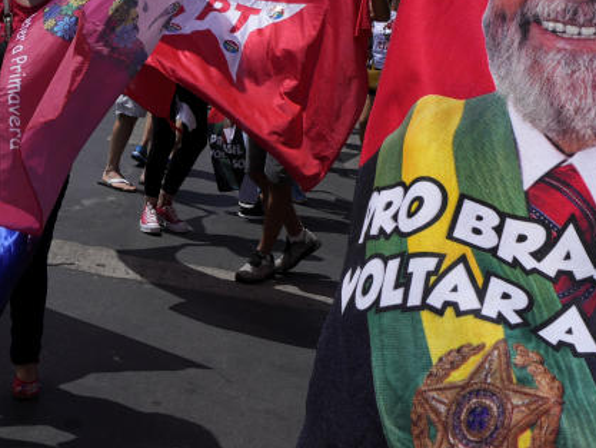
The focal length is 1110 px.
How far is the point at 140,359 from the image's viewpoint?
4.88 meters

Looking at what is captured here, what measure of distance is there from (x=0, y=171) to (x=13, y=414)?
3.68 feet

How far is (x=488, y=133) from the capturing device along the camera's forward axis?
228 cm

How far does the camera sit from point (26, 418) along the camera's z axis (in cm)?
407

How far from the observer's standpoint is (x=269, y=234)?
21.9 feet

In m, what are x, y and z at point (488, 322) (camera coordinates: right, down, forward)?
(0.36, 0.19, 2.12)

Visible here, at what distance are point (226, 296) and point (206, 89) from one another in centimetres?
115

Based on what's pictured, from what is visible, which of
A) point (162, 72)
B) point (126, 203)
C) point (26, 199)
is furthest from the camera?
point (126, 203)

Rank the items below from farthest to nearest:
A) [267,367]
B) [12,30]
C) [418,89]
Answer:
1. [267,367]
2. [12,30]
3. [418,89]

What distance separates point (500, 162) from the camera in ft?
7.35

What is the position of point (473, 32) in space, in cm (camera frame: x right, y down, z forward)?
(38, -41, 239)

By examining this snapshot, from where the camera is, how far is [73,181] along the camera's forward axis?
28.0 feet

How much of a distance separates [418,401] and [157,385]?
264 centimetres

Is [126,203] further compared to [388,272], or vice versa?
[126,203]

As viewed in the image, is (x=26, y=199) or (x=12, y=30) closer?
(x=26, y=199)

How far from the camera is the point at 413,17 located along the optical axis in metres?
2.47

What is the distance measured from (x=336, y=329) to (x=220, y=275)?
173 inches

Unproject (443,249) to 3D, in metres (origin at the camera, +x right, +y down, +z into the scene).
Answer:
(0.29, 0.05, 2.20)

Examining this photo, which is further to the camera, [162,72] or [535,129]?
[162,72]

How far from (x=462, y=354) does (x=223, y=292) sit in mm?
4191

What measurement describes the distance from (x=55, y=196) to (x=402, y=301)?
5.68 feet

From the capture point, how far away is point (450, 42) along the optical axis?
2413 millimetres

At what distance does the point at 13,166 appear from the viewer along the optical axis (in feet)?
11.1
